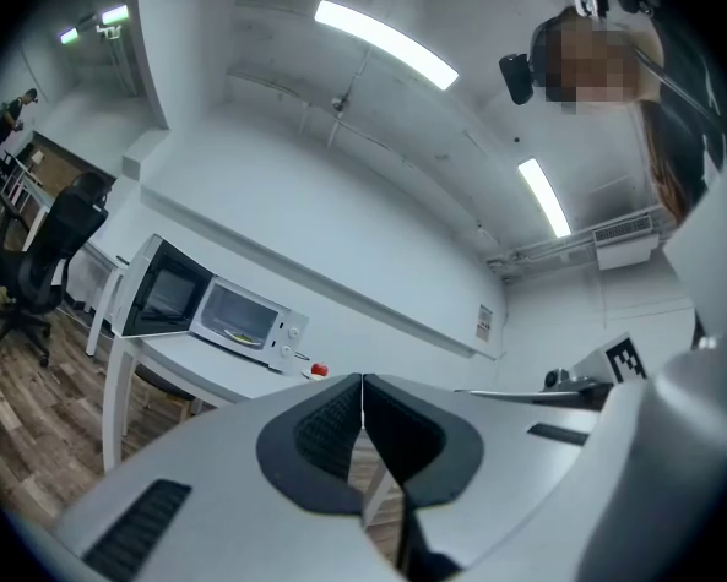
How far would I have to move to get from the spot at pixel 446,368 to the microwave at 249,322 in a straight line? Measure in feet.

8.5

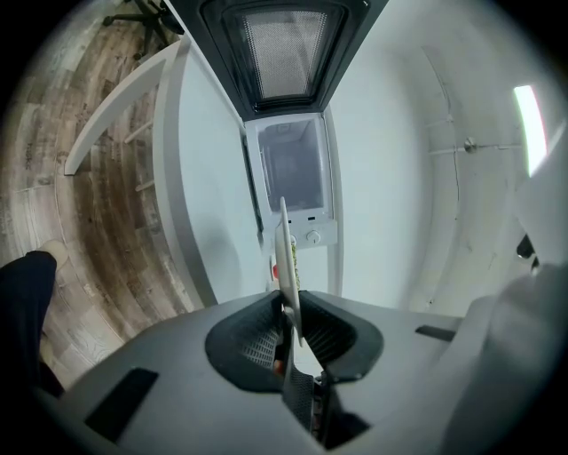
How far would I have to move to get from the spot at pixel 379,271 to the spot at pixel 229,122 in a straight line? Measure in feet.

7.3

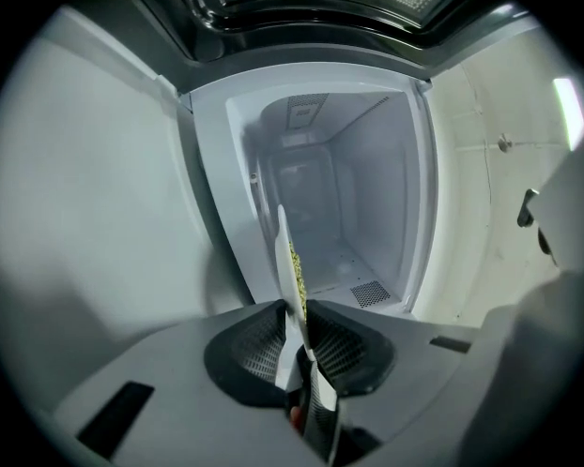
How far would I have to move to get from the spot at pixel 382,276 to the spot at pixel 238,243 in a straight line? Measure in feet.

0.8

